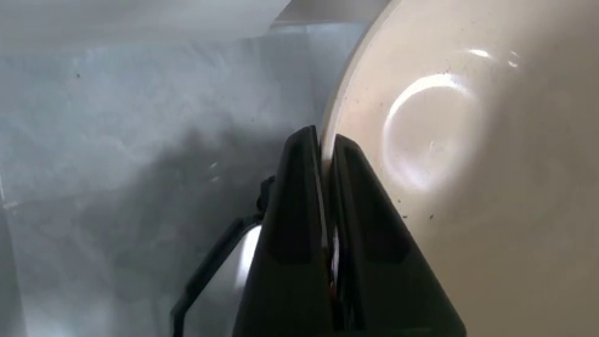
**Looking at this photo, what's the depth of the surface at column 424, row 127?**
It's roughly 16.2 cm from the lens.

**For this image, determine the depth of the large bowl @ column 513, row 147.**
Estimated at 16.7 cm.

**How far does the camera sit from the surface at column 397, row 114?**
Somewhere near 15.6 cm.

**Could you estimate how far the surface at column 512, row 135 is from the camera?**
That's 16.7 cm.

